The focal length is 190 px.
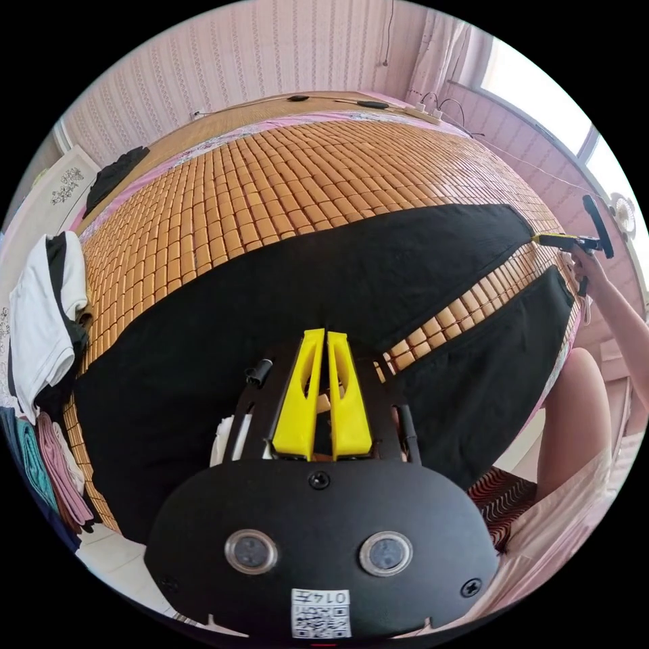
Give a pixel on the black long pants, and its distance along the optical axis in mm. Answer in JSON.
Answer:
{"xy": [223, 324], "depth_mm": 189}

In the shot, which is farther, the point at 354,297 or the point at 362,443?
the point at 354,297

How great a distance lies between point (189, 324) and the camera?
0.616ft

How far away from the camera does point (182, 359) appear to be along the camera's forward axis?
0.576ft

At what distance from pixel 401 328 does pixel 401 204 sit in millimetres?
224

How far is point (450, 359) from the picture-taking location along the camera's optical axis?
0.19 metres

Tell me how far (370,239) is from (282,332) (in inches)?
6.39

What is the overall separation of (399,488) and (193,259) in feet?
1.06

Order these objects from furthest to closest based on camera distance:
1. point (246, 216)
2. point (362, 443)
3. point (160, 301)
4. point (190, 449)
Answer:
point (246, 216), point (160, 301), point (190, 449), point (362, 443)

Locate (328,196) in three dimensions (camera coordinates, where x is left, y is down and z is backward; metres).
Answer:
(-0.004, -0.221, -0.267)

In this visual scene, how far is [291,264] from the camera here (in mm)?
212

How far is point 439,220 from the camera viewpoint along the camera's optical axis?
248 mm

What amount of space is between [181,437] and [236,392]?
0.296 ft

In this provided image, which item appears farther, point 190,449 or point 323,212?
point 323,212

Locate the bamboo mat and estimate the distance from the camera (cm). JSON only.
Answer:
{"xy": [270, 176], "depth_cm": 28.3}

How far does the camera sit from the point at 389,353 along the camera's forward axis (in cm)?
19.2

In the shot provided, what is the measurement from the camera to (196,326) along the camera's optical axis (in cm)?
18.7

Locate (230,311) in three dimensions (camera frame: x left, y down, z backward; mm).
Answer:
(105, -21, -193)

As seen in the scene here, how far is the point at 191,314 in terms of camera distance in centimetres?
19.2
